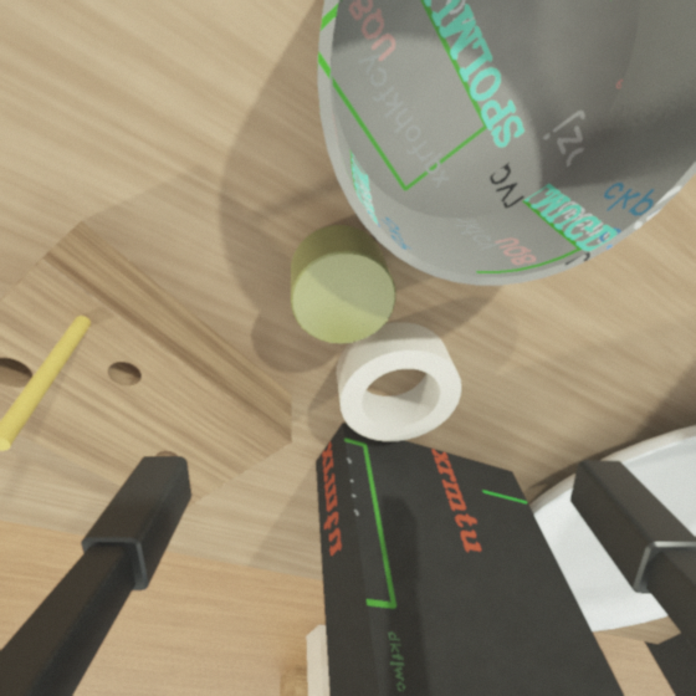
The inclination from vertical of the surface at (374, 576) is 0°.
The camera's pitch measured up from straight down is 37°.
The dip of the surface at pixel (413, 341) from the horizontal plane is 90°.
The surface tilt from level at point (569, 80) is 0°.
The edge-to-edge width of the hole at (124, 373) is 10 millimetres.
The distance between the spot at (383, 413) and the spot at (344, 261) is 81 millimetres.
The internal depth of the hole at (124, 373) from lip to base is 8 millimetres.
